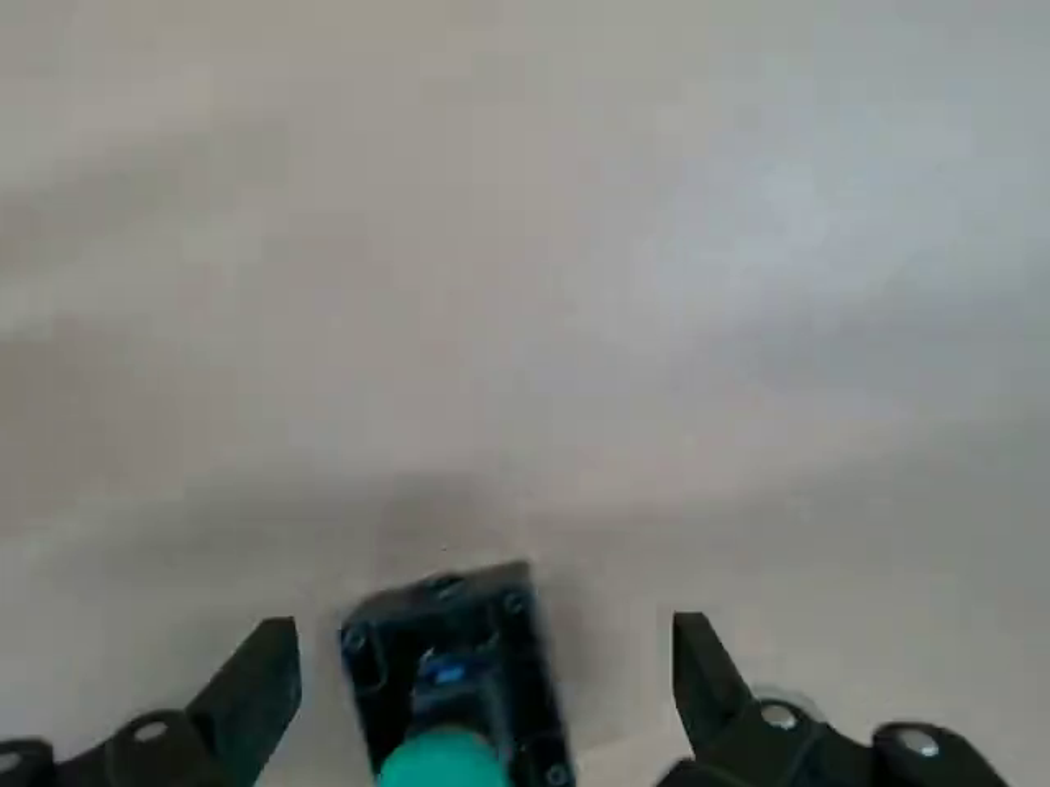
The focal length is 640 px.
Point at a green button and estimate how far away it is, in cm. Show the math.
Position in the image: (440, 756)
Opposite edges: (389, 757), (496, 757)
Apparent size = 496 − 389 = 107 px
Physical size ≈ 3.3 cm
Distance = focal length × physical size ÷ apparent size = 640 × 3.3 ÷ 107 = 19.7 cm
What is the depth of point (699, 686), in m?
0.114
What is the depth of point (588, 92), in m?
0.248
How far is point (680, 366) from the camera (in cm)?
24.9
